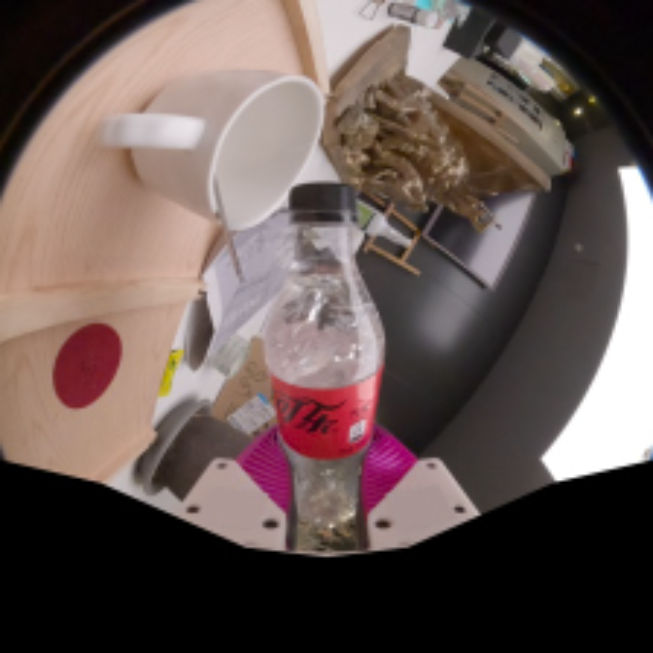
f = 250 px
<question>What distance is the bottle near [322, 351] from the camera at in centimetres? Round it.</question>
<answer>about 8 cm</answer>
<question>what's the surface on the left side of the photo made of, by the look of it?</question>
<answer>it looks like pale, light-coloured wood.</answer>
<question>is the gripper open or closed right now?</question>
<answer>it looks closed around the thing it's holding.</answer>
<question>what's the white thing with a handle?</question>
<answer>a mug</answer>
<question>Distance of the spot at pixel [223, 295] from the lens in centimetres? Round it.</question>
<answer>about 31 cm</answer>
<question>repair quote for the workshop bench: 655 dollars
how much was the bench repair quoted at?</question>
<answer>655 dollars</answer>
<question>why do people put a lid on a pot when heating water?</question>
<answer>it keeps the heat in so the water boils faster.</answer>
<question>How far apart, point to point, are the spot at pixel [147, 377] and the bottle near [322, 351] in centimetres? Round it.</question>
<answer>about 28 cm</answer>
